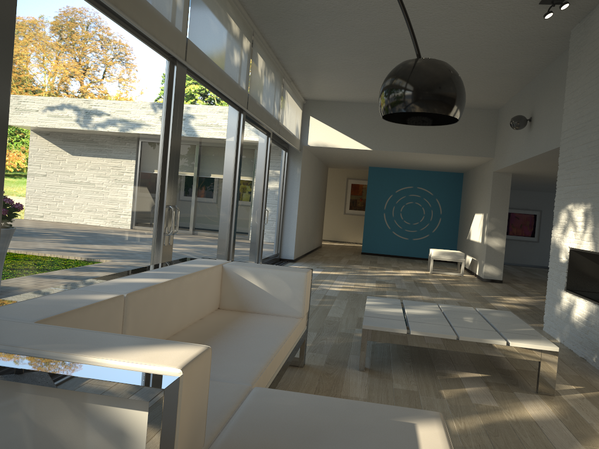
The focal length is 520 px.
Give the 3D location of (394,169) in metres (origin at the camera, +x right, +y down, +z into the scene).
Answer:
(2.35, -1.19, 12.81)

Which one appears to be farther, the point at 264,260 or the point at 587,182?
the point at 264,260

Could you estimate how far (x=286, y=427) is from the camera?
158 centimetres

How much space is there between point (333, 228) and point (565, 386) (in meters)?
13.5

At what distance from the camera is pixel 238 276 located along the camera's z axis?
3.20m

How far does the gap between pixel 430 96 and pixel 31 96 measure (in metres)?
1.87

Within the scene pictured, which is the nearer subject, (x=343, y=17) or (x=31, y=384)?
(x=31, y=384)

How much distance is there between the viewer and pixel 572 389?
11.2ft

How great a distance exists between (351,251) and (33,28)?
1158 cm

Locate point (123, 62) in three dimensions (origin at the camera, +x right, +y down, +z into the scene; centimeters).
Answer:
(-110, -97, 323)

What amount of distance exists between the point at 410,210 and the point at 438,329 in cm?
950

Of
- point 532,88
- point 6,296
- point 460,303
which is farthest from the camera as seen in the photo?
point 532,88

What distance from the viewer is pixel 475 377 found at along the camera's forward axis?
3478mm

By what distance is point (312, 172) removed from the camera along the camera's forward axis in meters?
11.2

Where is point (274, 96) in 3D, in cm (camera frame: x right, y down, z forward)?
(-35, -169, 721)

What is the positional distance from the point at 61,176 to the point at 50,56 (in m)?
0.60

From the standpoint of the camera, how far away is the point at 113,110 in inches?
125

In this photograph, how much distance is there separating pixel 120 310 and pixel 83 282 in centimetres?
37

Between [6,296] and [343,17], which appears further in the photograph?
[343,17]

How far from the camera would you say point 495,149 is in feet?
30.0

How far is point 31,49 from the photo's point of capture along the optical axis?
241 cm

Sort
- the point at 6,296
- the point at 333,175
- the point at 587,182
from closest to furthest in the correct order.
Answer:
the point at 6,296 → the point at 587,182 → the point at 333,175

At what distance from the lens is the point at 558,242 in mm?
5047
